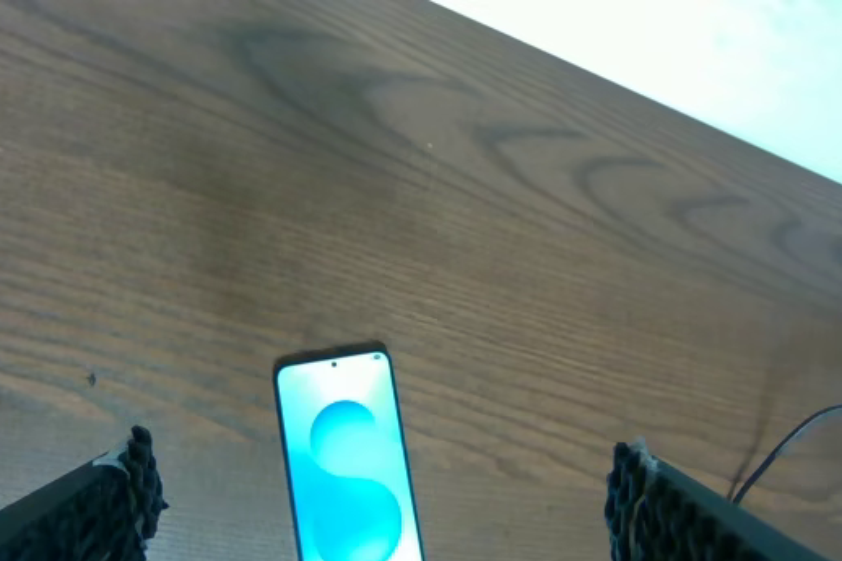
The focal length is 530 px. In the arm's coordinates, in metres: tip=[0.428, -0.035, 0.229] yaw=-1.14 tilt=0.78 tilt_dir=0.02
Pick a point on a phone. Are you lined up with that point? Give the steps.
Phone: pixel (355, 511)
Where the gripper would land if lowered straight down: (238, 439)
Offset right in the picture: about 0.069 m
Offset up in the picture: about -0.041 m
Picture right, in the arm's axes = (cos(yaw), sin(yaw)) = (cos(-1.14), sin(-1.14)) = (0.418, -0.909)
Picture up, in the arm's axes = (-sin(yaw), cos(yaw)) = (0.909, 0.418)
Move = offset right * picture right + offset up * picture up = 0.069 * (0.418, -0.909) + (-0.041) * (0.909, 0.418) = (-0.008, -0.080) m
New position = tip + move = (0.428, -0.035) + (-0.008, -0.080) = (0.420, -0.115) m
Length of the move = sqrt((-0.008)^2 + (-0.080)^2) = 0.080 m
Lined up (within 0.02 m)? 0.080 >= 0.02, so no
